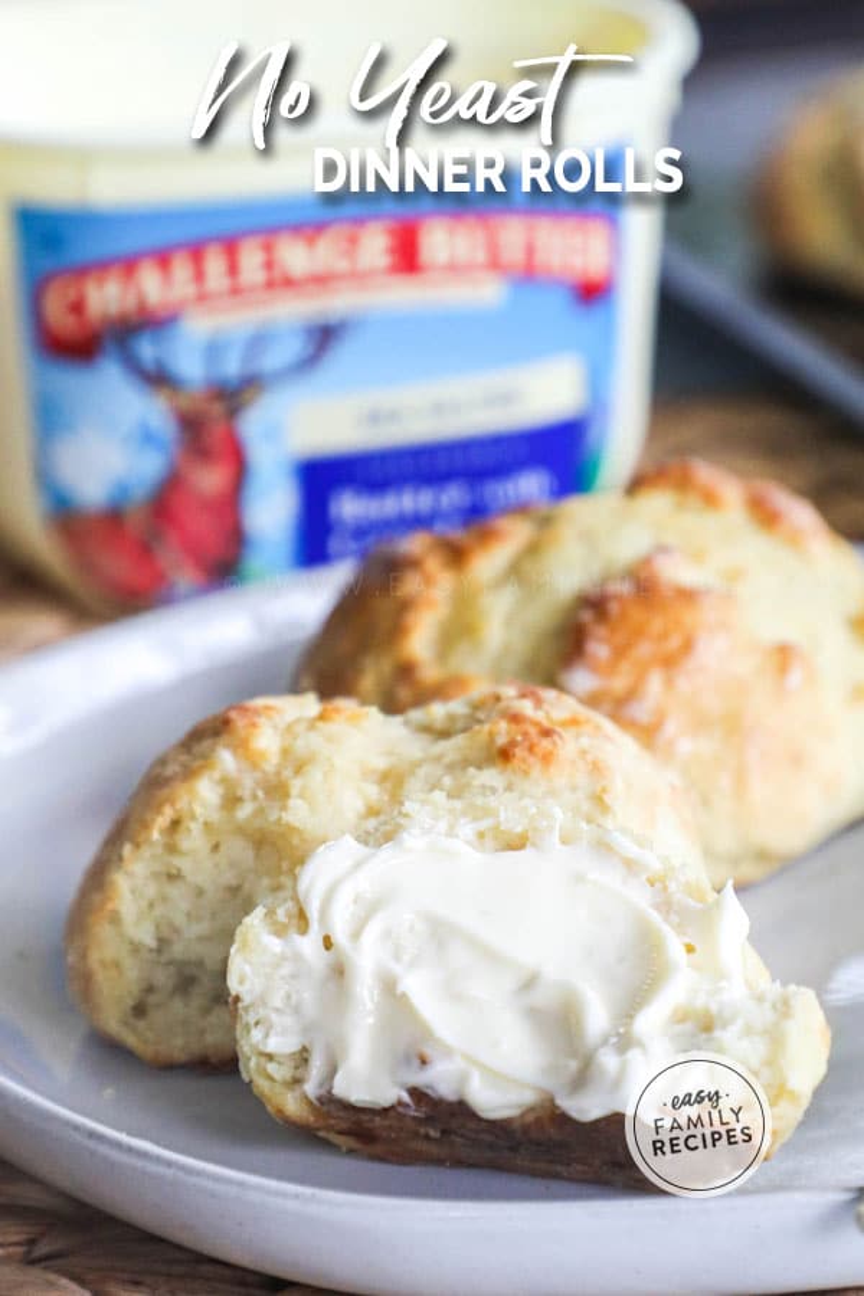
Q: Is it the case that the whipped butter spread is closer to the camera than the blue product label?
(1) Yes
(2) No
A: 1
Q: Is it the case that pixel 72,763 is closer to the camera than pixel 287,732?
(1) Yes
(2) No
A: 2
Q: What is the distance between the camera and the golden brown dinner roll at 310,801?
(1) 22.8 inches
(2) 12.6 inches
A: 2
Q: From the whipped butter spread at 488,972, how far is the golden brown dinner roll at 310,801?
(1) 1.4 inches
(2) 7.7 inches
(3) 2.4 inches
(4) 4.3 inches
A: 1
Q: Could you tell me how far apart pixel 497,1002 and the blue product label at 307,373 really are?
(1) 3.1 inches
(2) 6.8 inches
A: 2
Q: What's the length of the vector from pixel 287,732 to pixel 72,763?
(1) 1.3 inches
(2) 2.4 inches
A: 2
